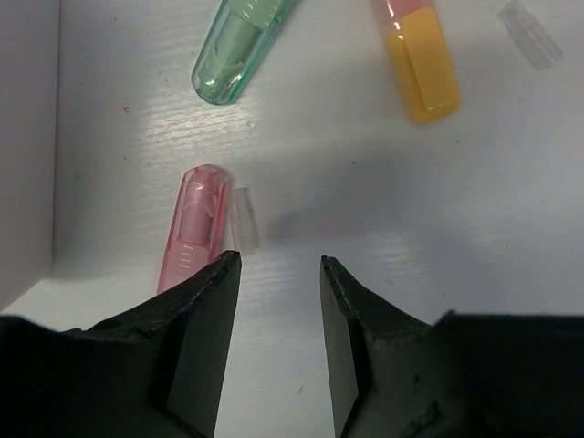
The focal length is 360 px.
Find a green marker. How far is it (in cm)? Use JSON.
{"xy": [244, 27], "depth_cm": 14.9}
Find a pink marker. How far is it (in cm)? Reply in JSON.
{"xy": [195, 237], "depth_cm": 17.5}
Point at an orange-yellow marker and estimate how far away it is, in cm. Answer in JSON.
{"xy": [408, 23], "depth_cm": 14.5}
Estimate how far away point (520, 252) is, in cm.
19.0
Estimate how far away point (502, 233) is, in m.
0.187
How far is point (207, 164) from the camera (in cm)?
17.4
